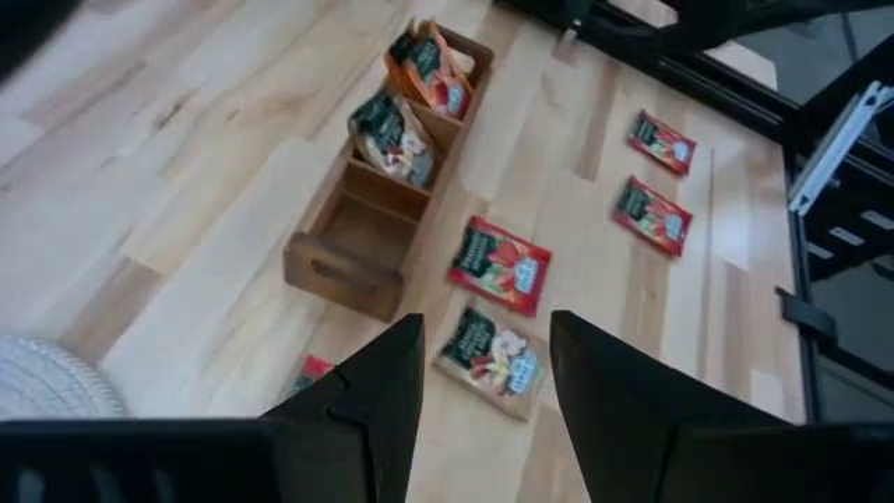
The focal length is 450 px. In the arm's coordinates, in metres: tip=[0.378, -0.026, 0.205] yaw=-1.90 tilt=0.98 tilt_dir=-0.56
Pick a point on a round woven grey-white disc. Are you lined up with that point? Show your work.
Round woven grey-white disc: at (53, 389)
Where the gripper would land if lowered vertically: (359, 468)
Gap right in the image ≈ -0.168 m
Gap up in the image ≈ 0.029 m
Image right, in the arm's axes = (cos(yaw), sin(yaw)) = (cos(-1.90), sin(-1.90)) = (-0.323, -0.946)
Image up, in the arm's axes = (-sin(yaw), cos(yaw)) = (0.946, -0.323)
Move = gap right × image right + gap up × image up = -0.168 × (-0.323, -0.946) + 0.029 × (0.946, -0.323) = (0.082, 0.150) m
New position = tip + move = (0.378, -0.026) + (0.082, 0.150) = (0.460, 0.124) m
Distance to move = √(0.082² + 0.150²) = 0.171 m
Lined up (within 0.02 m)? 0.171 ≥ 0.02, so no
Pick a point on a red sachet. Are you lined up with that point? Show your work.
Red sachet: at (500, 264)
Where the gripper would land if lowered vertically: (359, 468)
Gap right in the image ≈ 0.093 m
Gap up in the image ≈ 0.149 m
Image right, in the arm's axes = (cos(yaw), sin(yaw)) = (cos(-1.90), sin(-1.90)) = (-0.323, -0.946)
Image up, in the arm's axes = (-sin(yaw), cos(yaw)) = (0.946, -0.323)
Move = gap right × image right + gap up × image up = 0.093 × (-0.323, -0.946) + 0.149 × (0.946, -0.323) = (0.111, -0.136) m
New position = tip + move = (0.378, -0.026) + (0.111, -0.136) = (0.489, -0.162) m
Distance to move = √(0.111² + (-0.136)²) = 0.176 m
Lined up (within 0.02 m)? 0.176 ≥ 0.02, so no
